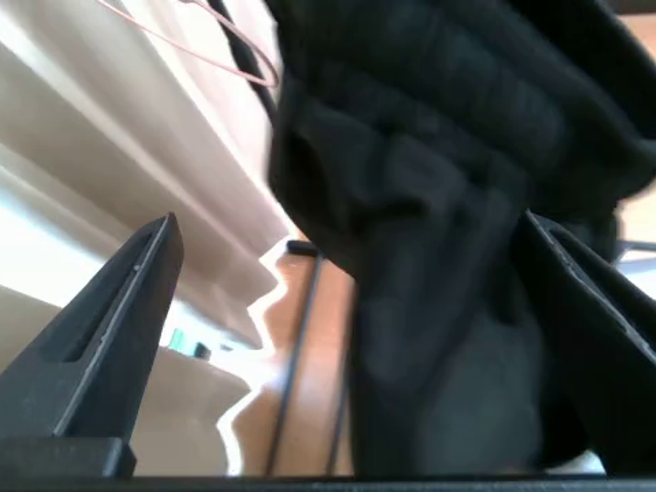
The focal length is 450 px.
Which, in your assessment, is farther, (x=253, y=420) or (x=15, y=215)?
(x=253, y=420)

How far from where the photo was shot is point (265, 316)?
1.354 metres

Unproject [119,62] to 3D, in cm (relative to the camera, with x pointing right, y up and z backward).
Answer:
(-33.4, 29.4, -69.7)

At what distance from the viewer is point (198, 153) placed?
2.961ft

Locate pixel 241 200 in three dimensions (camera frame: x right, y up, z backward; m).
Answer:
(-0.215, 0.113, -1.087)

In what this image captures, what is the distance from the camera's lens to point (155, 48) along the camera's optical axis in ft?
2.422

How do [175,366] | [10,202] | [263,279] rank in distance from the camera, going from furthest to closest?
1. [263,279]
2. [175,366]
3. [10,202]

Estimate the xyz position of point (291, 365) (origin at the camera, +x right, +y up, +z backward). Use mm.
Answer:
(-105, -342, -1265)

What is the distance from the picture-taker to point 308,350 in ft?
4.157

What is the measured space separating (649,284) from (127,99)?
1.052 metres

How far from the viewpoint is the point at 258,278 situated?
4.095ft

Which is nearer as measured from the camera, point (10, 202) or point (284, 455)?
point (10, 202)

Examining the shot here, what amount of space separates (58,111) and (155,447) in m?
0.690

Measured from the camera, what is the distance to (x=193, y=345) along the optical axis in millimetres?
1044

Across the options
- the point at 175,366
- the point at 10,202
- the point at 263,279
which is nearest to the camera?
the point at 10,202

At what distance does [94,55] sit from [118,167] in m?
0.177

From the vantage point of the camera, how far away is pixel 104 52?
0.673 metres

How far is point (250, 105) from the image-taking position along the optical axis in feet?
3.452

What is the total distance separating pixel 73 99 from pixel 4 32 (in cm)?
11.7

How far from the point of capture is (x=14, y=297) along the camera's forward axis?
0.637m

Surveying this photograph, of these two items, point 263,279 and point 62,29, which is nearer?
point 62,29

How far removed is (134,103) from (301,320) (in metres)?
0.776

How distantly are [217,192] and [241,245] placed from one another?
200 millimetres
